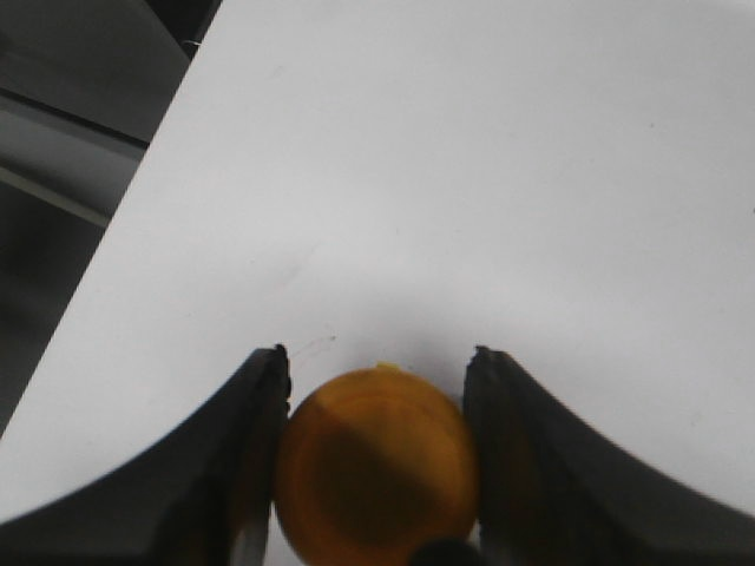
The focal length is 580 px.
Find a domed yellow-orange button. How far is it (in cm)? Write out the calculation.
Position in the image: (375, 474)
Endpoints: (277, 465), (476, 465)
Span in pixels = 476 - 277 = 199 px
Real span ≈ 3.7 cm
Distance from the camera = focal length · real span / span in pixels = 580 · 3.7 / 199 = 10.8 cm
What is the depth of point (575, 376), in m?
0.175
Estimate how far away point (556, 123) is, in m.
0.196
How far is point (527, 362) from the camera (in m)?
0.178
